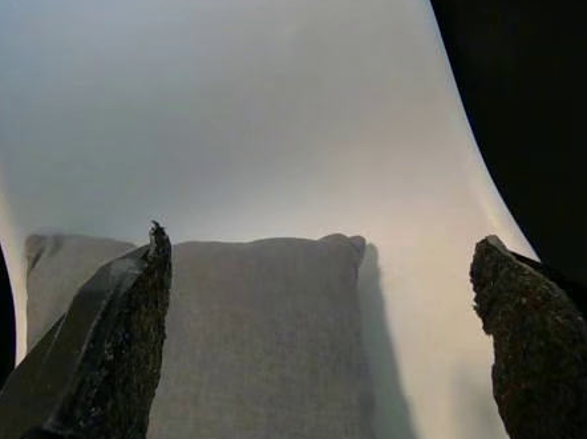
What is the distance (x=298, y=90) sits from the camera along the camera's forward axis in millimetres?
413

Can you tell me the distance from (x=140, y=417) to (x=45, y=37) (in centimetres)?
33.7

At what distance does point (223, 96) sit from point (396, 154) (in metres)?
0.147

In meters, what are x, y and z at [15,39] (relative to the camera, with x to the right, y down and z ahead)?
(-0.185, -0.120, 0.345)

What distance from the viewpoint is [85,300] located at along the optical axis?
0.273 ft

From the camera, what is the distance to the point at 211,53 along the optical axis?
0.387 metres

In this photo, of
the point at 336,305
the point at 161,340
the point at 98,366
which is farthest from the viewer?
the point at 336,305

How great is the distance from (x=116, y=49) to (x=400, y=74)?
0.686 ft

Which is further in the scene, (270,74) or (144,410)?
(270,74)

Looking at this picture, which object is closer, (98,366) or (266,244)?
(98,366)

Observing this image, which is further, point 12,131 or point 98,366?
point 12,131

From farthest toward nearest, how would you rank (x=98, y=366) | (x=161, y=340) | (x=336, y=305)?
1. (x=336, y=305)
2. (x=161, y=340)
3. (x=98, y=366)

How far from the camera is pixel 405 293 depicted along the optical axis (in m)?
0.419

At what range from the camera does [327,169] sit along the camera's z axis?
0.452 metres

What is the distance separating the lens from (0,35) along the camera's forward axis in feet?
1.118

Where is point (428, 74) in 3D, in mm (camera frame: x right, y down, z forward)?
(101, -109, 403)

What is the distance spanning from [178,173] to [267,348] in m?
0.171

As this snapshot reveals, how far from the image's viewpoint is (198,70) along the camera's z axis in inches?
15.46

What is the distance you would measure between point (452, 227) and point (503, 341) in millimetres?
345

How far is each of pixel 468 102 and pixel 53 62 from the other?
0.314 meters

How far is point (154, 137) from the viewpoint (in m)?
0.413

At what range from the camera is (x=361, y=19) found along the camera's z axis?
380mm

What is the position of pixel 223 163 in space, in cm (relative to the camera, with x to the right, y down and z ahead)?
(-5.8, -4.6, 43.8)
